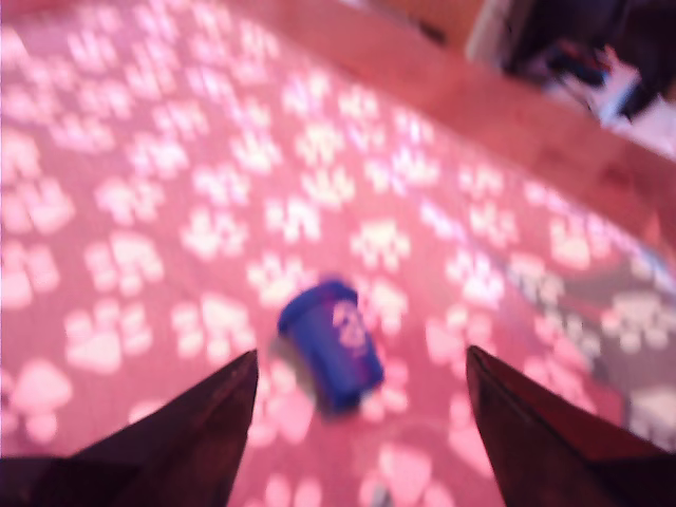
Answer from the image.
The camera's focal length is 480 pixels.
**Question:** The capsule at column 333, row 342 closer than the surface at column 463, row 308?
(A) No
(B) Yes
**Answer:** (B) Yes

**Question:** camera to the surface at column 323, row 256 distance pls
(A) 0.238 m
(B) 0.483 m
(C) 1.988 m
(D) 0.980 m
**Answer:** (A) 0.238 m

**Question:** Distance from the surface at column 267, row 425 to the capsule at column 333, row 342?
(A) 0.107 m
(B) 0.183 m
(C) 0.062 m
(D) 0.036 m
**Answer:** (D) 0.036 m

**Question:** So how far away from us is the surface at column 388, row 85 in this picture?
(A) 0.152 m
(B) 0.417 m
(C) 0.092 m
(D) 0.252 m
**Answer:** (B) 0.417 m

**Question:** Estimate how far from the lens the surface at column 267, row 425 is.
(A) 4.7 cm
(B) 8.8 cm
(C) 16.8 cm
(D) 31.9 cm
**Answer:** (C) 16.8 cm

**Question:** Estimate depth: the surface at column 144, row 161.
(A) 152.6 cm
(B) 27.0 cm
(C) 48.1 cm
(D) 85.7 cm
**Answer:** (B) 27.0 cm

